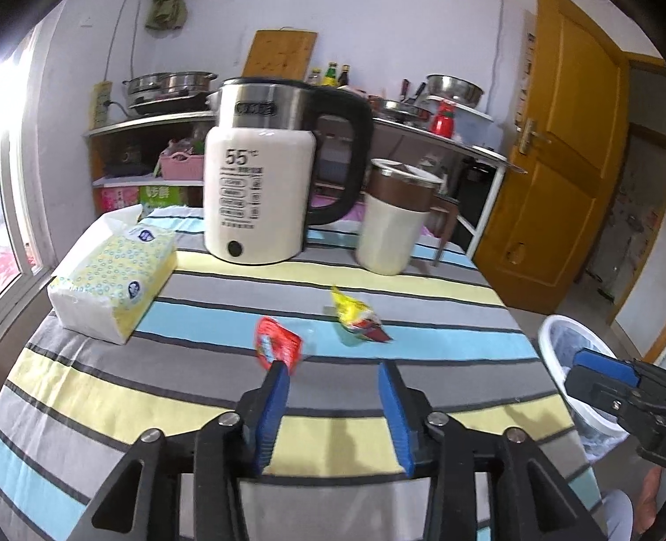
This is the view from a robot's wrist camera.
lens-to-point x=185, y=95 distance:
29 inches
lens-to-point x=172, y=125 distance:
35 inches
lens-to-striped tablecloth at x=163, y=385 distance:
6 inches
